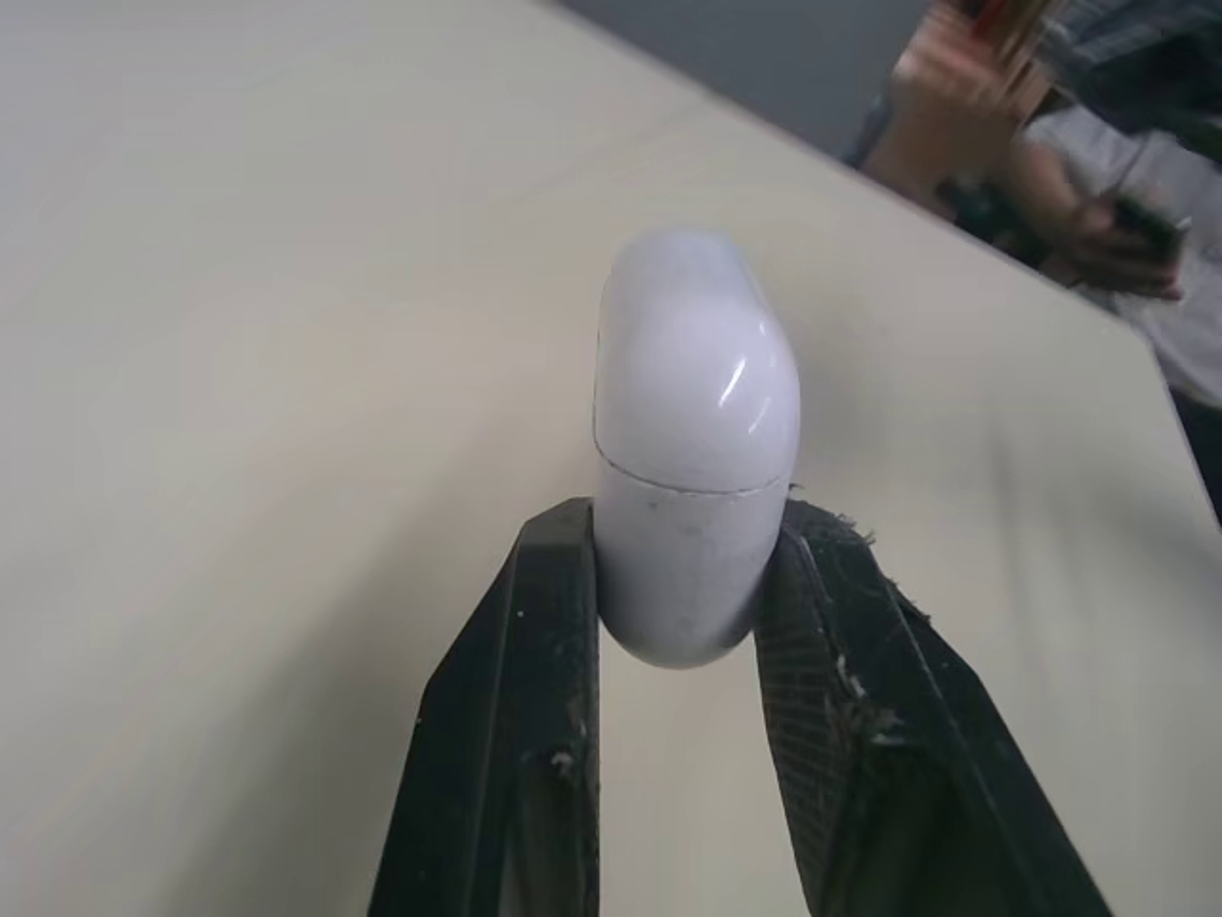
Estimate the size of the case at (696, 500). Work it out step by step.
True size ≈ 4.8 cm
Opposite edges: (696, 232), (696, 665)
Size in the image = 665 - 232 = 433 px
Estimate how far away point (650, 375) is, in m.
0.070
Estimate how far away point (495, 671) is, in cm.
6.5
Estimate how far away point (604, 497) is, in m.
0.078
